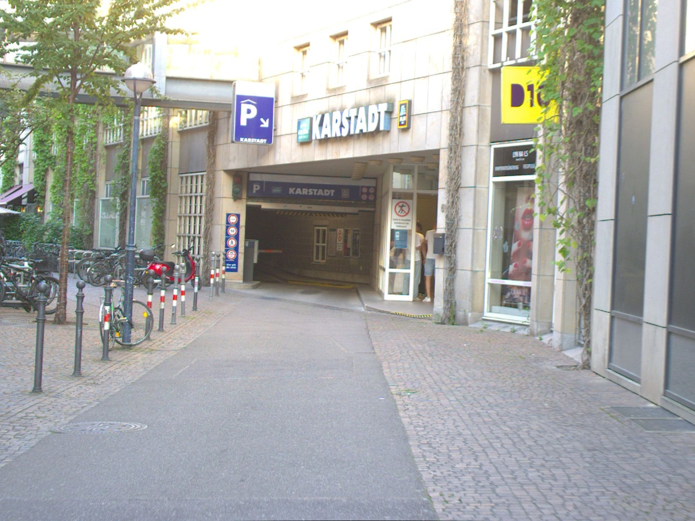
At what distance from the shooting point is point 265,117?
36.6 meters

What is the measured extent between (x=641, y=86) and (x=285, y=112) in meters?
21.1

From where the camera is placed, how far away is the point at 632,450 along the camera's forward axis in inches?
424

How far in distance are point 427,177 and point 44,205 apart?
118ft

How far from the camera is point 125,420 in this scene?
1260 centimetres

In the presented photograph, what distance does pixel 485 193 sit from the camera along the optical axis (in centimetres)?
2676

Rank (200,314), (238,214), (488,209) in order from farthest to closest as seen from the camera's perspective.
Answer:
(238,214) > (200,314) > (488,209)

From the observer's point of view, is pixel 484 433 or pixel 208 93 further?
pixel 208 93

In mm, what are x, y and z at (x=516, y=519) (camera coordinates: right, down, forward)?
(933, 1419, 8218)

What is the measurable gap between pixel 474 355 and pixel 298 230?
31589mm

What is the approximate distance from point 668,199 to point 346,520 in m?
6.79

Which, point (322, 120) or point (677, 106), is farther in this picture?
point (322, 120)

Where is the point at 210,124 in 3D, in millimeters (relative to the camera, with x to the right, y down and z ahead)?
(-4089, -4014, 44345)

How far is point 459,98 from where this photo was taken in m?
27.9

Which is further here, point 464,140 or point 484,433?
point 464,140

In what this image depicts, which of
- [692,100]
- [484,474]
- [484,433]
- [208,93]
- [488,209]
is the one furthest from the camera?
[208,93]

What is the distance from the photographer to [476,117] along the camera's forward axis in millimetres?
27093

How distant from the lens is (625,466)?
10067 millimetres

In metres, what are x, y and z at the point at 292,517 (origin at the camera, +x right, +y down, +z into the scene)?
(-0.30, 1.39, 8.12)

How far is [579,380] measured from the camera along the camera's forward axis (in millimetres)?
16435

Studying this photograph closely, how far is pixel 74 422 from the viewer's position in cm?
1248

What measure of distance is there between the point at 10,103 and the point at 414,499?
85.6ft

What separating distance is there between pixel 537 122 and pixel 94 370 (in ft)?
25.5
